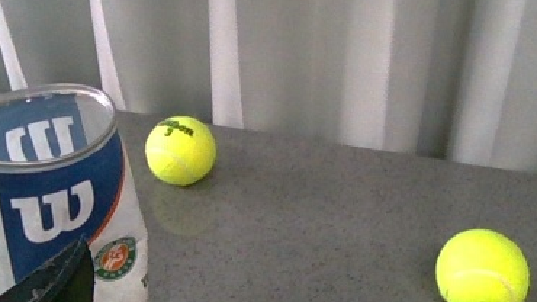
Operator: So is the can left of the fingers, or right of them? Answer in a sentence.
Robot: To bring the tool in line with the can, nudge it left.
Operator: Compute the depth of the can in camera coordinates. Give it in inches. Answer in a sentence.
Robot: In this image, the depth of the can is roughly 9.3 inches.
